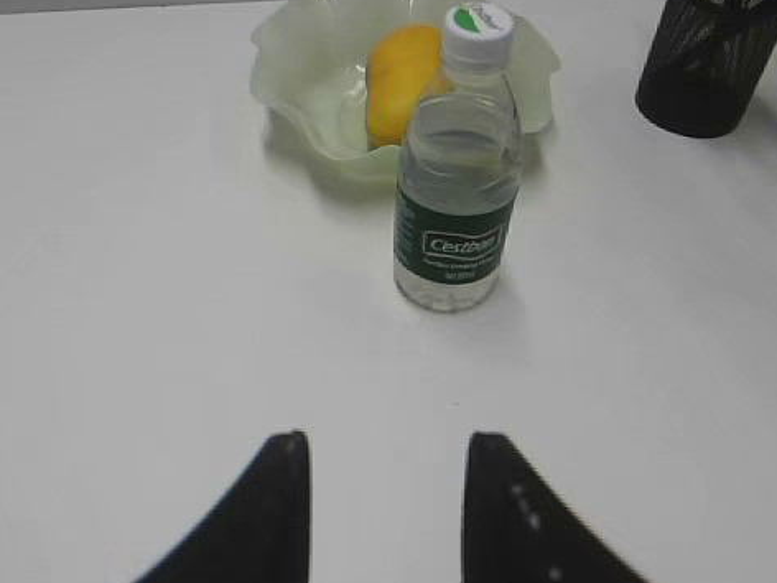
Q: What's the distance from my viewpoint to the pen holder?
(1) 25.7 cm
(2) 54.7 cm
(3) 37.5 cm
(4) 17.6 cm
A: (2)
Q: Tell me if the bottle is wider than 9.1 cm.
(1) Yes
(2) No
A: (2)
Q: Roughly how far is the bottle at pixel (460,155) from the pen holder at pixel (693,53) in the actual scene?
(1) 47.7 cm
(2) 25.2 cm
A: (2)
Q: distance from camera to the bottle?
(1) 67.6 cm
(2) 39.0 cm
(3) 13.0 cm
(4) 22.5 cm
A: (2)
